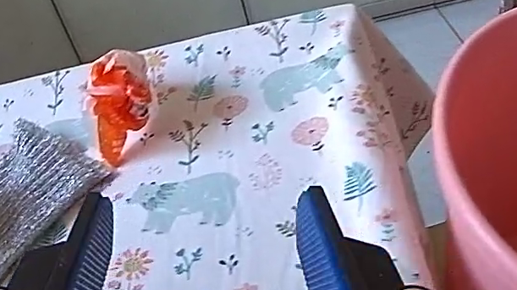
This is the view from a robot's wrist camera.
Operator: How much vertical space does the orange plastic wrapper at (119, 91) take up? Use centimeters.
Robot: about 5.6 cm
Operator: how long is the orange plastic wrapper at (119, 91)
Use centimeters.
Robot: about 7.4 cm
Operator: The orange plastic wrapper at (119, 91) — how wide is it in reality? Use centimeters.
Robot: about 3.8 cm
